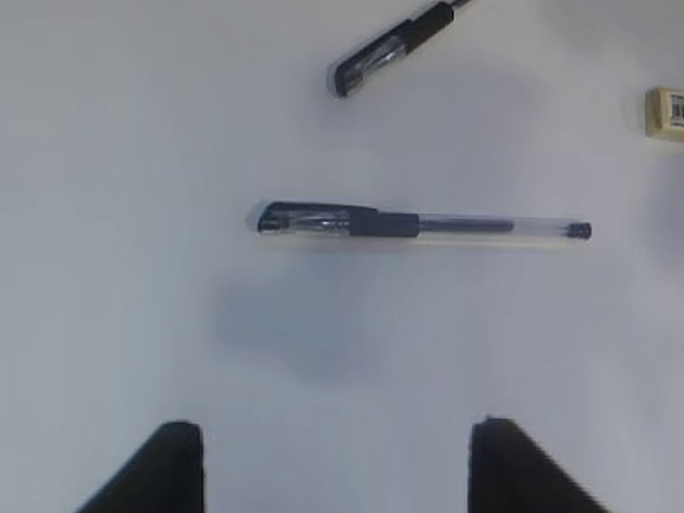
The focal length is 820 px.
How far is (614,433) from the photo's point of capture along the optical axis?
0.359 meters

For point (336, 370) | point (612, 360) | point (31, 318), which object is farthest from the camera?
point (612, 360)

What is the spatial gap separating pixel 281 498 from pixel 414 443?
0.058 metres

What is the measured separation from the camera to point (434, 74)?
0.371 m

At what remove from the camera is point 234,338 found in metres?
0.318

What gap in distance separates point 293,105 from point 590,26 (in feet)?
0.517

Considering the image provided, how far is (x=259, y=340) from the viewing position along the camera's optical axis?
32.1 cm

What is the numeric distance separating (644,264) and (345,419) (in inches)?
6.30

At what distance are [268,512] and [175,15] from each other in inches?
7.90

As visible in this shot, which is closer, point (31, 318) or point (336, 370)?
point (31, 318)

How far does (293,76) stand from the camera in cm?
35.0

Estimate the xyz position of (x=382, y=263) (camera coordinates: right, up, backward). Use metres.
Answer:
(0.017, -0.003, -0.344)

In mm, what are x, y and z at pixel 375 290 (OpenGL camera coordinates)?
(14, -14, -340)

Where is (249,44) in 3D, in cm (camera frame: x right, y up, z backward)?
(-3.9, 8.9, -34.7)

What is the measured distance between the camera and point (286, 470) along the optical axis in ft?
1.028

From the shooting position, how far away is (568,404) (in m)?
0.355

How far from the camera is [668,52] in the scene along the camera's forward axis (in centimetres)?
41.3

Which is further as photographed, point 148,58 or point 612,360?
point 612,360

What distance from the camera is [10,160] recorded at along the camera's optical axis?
30.8 centimetres

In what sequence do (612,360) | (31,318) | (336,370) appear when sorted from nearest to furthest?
(31,318)
(336,370)
(612,360)

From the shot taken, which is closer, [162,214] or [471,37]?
[162,214]

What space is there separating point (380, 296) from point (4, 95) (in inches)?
6.52

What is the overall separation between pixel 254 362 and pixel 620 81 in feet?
0.735
